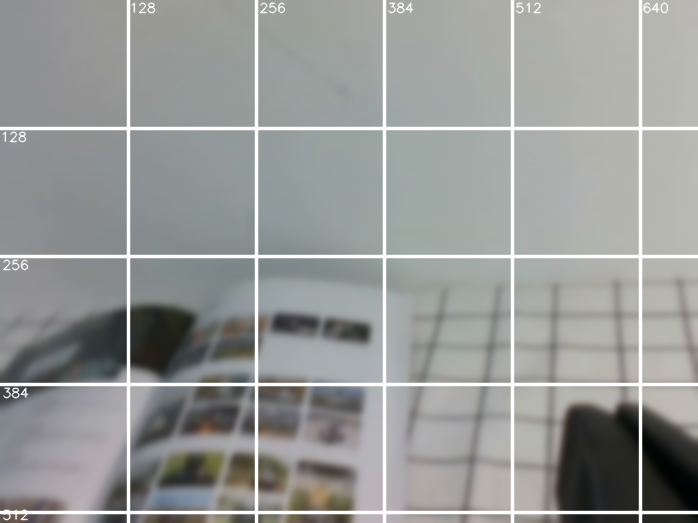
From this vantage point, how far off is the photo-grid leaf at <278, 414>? 0.464 m
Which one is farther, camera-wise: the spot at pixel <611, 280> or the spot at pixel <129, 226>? the spot at pixel <129, 226>
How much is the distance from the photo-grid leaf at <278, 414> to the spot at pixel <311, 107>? 0.244 m
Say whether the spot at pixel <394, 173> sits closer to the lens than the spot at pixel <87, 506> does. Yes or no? no
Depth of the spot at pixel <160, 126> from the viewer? 0.572 m
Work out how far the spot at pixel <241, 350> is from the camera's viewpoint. 0.519 m
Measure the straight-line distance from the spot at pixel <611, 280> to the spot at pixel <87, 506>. 0.431 m
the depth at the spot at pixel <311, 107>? 0.533 m
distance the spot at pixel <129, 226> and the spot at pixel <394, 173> 0.266 m
